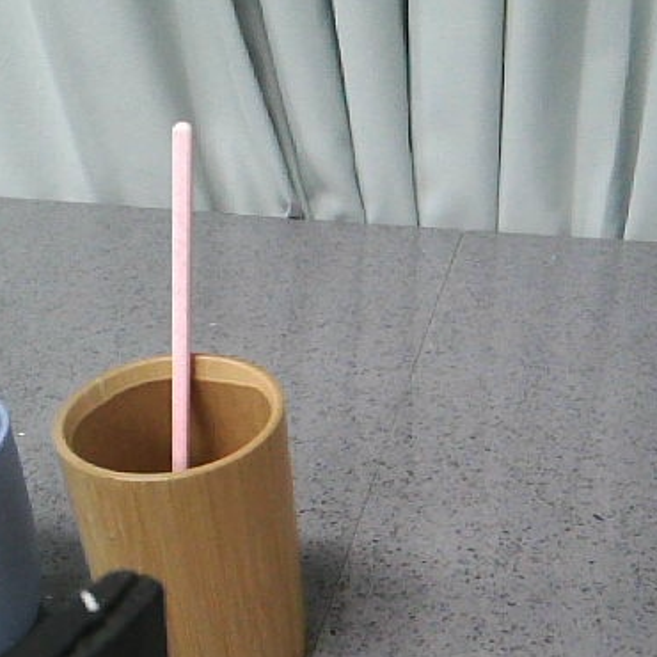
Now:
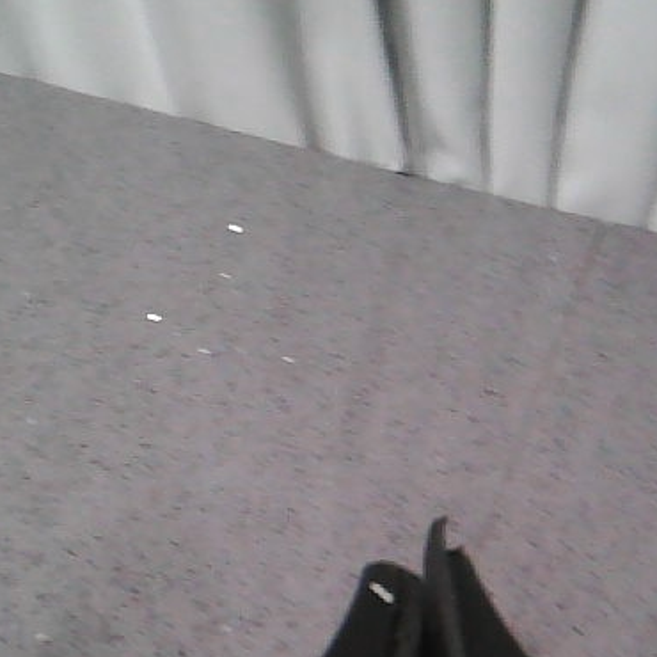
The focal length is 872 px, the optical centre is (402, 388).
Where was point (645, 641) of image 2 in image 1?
[530, 451]
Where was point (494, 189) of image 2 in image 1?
[370, 217]
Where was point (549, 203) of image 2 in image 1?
[417, 222]
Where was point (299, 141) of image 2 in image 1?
[203, 206]
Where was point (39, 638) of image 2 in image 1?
hidden
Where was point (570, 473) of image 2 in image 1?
[454, 365]
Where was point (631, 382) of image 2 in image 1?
[496, 312]
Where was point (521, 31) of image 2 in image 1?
[368, 74]
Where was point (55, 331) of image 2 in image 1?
out of view
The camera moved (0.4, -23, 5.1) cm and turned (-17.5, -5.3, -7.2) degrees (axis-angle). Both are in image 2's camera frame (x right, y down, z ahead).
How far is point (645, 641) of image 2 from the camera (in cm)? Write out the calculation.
Same point in image 1: (530, 451)
Lens distortion: small
With the camera's turn undone = (530, 451) rotated by (17.5, 5.3, 7.2) degrees = (626, 202)
Disparity in y = 202 − 641 = -439 px
Pixels from centre = 202 − 388 = -186 px
Depth = (focal length × move down − pixels from centre × move ahead) ÷ disparity = (872 × (-23) − (-186) × 5.1) ÷ (-439) = (-20056 − (-948.6)) ÷ (-439) = -19107.4 ÷ (-439) = 43.5 cm
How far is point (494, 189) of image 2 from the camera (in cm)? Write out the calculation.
Same point in image 1: (370, 217)
Lens distortion: small
With the camera's turn undone = (370, 217) rotated by (17.5, 5.3, 7.2) degrees = (495, -85)
Disparity in y = -85 − 189 = -274 px
Pixels from centre = -85 − 388 = -473 px
Depth = (focal length × move down − pixels from centre × move ahead) ÷ disparity = (872 × (-23) − (-473) × 5.1) ÷ (-274) = (-20056 − (-2412.3)) ÷ (-274) = -17643.7 ÷ (-274) = 64.4 cm
